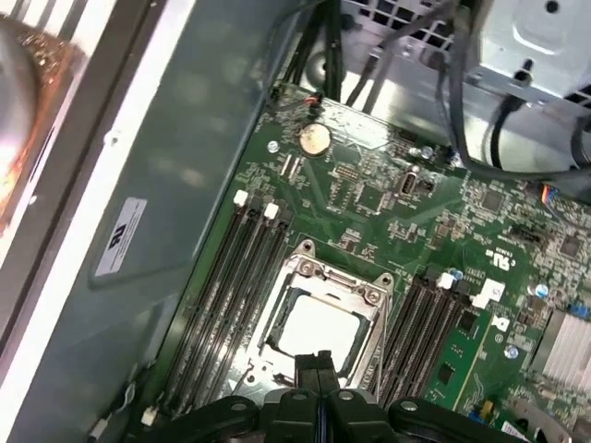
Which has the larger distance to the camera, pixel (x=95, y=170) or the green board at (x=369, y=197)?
the green board at (x=369, y=197)
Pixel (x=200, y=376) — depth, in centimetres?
23.8 cm
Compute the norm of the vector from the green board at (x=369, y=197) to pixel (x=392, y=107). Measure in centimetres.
6.9 cm
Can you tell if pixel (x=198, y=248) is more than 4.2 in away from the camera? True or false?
true
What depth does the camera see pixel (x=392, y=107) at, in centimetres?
25.5 cm
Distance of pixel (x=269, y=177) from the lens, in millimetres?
242 mm
